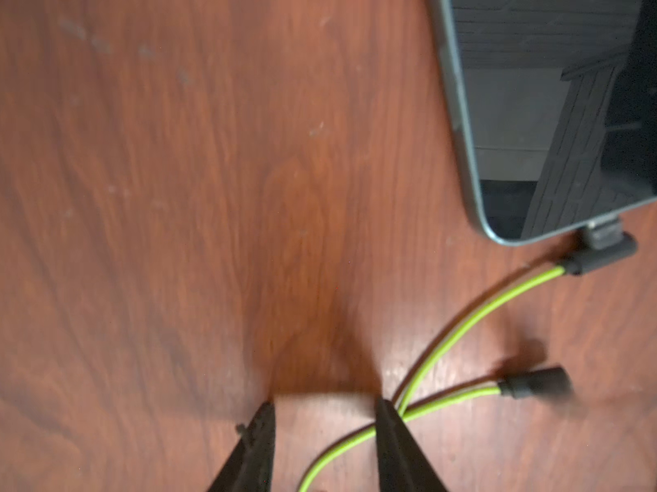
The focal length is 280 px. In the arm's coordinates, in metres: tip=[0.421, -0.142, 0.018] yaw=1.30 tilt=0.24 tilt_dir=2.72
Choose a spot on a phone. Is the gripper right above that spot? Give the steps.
Phone: at (586, 87)
Spot straight below the gripper: (327, 400)
Gap right in the image: about 0.069 m
Gap up in the image: about 0.095 m
Image right, in the arm's axes = (cos(yaw), sin(yaw)) = (cos(1.30), sin(1.30)) = (0.267, 0.964)
Image up, in the arm's axes = (-sin(yaw), cos(yaw)) = (-0.964, 0.267)
Move = gap right * image right + gap up * image up = 0.069 * (0.267, 0.964) + 0.095 * (-0.964, 0.267) = (-0.073, 0.092) m
New position = tip + move = (0.421, -0.142) + (-0.073, 0.092) = (0.348, -0.050) m
Length of the move = sqrt((-0.073)^2 + 0.092^2) = 0.117 m
Lined up (within 0.02 m)? 0.117 >= 0.02, so no
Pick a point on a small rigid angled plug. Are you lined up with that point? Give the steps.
Small rigid angled plug: at (547, 383)
Spot straight below the gripper: (327, 400)
Gap right in the image: about 0.077 m
Gap up in the image: about 0.008 m
Image right, in the arm's axes = (cos(yaw), sin(yaw)) = (cos(1.30), sin(1.30)) = (0.267, 0.964)
Image up, in the arm's axes = (-sin(yaw), cos(yaw)) = (-0.964, 0.267)
Move = gap right * image right + gap up * image up = 0.077 * (0.267, 0.964) + 0.008 * (-0.964, 0.267) = (0.013, 0.076) m
New position = tip + move = (0.421, -0.142) + (0.013, 0.076) = (0.434, -0.066) m
Length of the move = sqrt(0.013^2 + 0.076^2) = 0.077 m
Lined up (within 0.02 m)? 0.077 >= 0.02, so no
